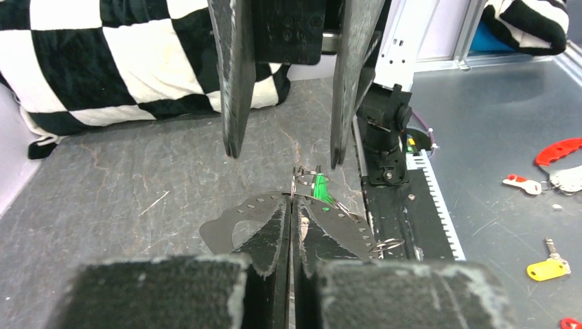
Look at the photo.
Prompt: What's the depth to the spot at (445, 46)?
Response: Around 750 millimetres

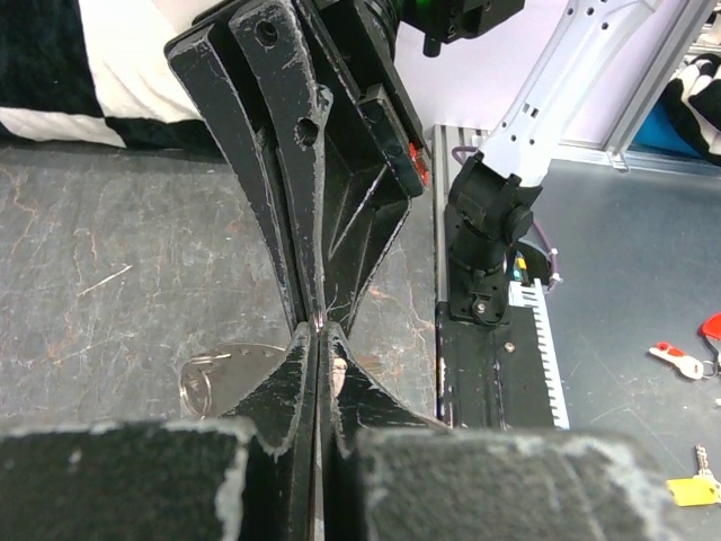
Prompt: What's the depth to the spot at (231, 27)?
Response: Around 155 millimetres

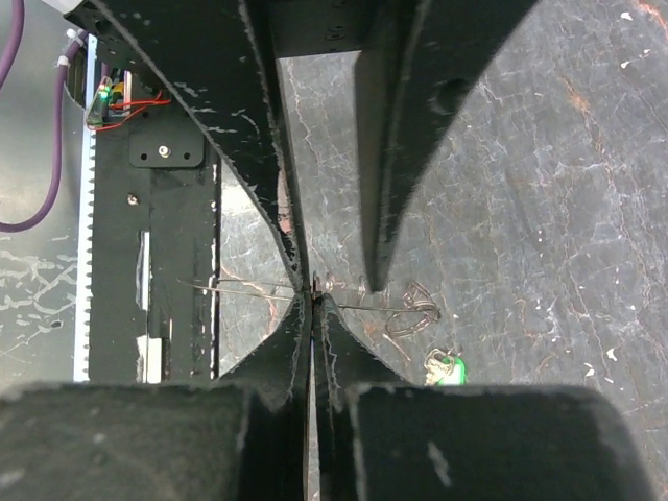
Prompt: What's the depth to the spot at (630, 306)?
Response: Around 409 millimetres

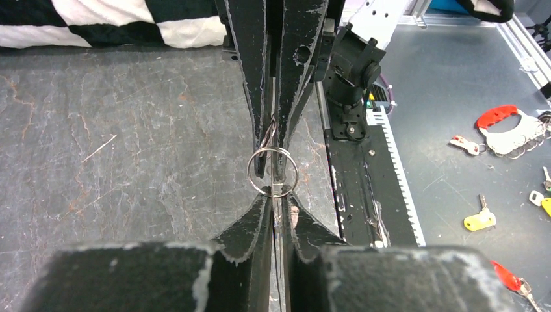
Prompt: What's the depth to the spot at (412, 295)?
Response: Around 30 millimetres

